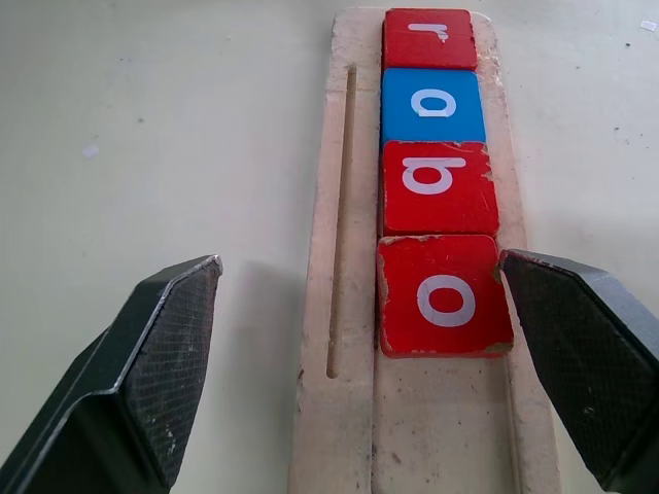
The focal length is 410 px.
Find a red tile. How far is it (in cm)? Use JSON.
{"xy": [443, 298], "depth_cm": 9.9}
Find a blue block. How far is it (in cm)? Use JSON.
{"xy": [430, 105], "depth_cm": 12.7}
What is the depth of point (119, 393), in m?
0.053
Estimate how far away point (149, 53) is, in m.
0.156
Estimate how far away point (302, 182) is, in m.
0.129
